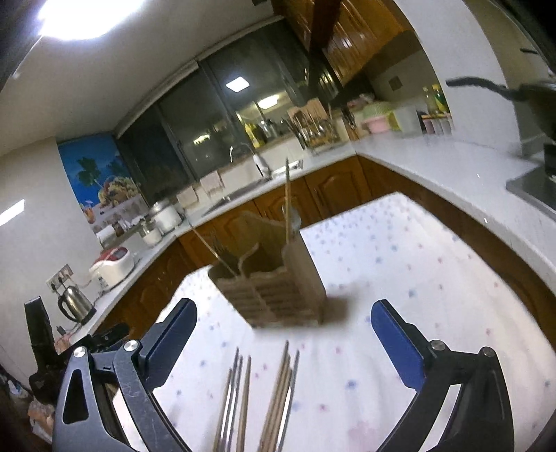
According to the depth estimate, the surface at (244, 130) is 1.77 meters from the camera.
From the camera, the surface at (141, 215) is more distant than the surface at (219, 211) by 0.57 meters.
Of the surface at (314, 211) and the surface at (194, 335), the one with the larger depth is the surface at (314, 211).
